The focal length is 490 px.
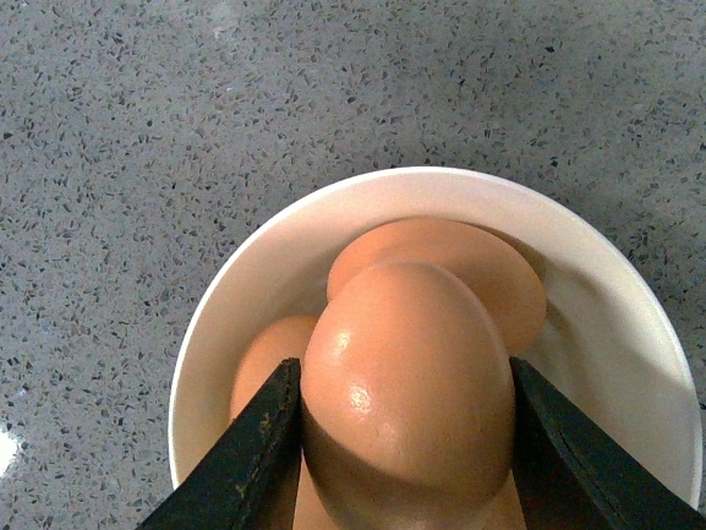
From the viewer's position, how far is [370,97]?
0.178 m

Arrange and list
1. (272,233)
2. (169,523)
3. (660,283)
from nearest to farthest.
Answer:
1. (169,523)
2. (272,233)
3. (660,283)

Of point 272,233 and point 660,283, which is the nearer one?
point 272,233

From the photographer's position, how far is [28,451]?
0.542ft

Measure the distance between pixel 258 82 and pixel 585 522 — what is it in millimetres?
171

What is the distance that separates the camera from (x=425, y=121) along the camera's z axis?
0.571ft

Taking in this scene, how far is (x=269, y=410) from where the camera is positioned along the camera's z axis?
0.078 m

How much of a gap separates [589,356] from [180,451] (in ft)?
0.352

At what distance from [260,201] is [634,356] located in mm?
125

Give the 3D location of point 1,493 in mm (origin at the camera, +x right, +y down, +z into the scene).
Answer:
(-119, 78, 163)

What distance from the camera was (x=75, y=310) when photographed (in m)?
0.173

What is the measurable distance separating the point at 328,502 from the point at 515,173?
125 mm

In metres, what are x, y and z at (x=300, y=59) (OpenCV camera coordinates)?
(-0.020, -0.078, 0.184)

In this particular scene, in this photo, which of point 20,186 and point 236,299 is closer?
point 236,299

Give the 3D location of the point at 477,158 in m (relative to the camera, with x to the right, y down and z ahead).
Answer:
(0.043, -0.037, 0.170)

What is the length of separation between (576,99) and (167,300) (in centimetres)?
16.1

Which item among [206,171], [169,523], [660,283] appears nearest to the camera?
[169,523]

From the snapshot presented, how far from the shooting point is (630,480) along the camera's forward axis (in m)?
0.066

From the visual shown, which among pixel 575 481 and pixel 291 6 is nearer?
pixel 575 481

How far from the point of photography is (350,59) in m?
0.182

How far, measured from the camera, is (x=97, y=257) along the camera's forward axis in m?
0.176

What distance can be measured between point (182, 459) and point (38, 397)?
8.7 cm

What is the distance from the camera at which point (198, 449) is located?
4.71 inches
